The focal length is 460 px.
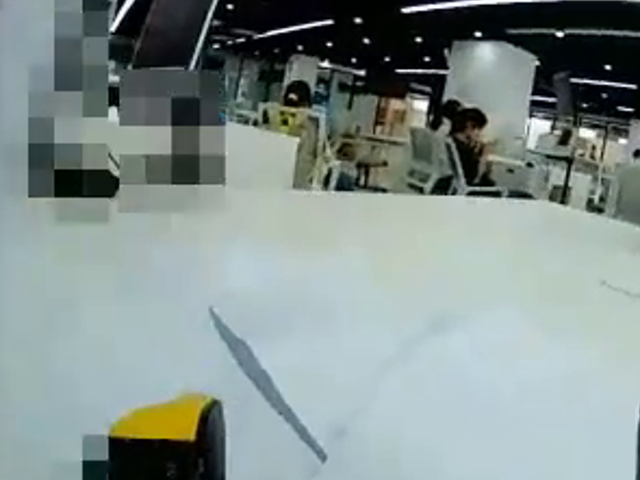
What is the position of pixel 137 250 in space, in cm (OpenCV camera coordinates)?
(-14.6, 1.1, 34.3)

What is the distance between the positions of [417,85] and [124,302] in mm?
5563

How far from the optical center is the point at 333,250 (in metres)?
0.419

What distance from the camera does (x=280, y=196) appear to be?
25.29 inches

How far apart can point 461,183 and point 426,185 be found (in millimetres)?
673

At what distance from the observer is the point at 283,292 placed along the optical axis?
307 mm

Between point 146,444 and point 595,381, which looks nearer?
point 146,444

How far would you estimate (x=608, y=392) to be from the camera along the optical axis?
0.198 meters

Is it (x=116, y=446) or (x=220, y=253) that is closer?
(x=116, y=446)

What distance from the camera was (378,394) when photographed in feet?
0.645

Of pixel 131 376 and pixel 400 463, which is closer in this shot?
pixel 400 463

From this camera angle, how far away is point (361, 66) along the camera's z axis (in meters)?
5.290

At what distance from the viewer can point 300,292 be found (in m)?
0.310

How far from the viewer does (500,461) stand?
0.150m

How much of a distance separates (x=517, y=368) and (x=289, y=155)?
200.8cm

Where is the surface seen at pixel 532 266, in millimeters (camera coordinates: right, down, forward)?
(221, 30, 442)

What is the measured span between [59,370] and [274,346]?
0.110 metres

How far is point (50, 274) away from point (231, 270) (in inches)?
5.30

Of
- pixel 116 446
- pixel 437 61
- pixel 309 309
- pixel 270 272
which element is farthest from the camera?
pixel 437 61

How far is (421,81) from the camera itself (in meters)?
5.296

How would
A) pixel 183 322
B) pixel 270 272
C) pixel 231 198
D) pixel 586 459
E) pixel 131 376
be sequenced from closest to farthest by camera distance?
1. pixel 586 459
2. pixel 131 376
3. pixel 183 322
4. pixel 270 272
5. pixel 231 198

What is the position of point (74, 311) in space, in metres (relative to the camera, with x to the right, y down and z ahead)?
(-0.140, 0.041, 0.229)

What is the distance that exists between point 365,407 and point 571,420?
0.096 meters
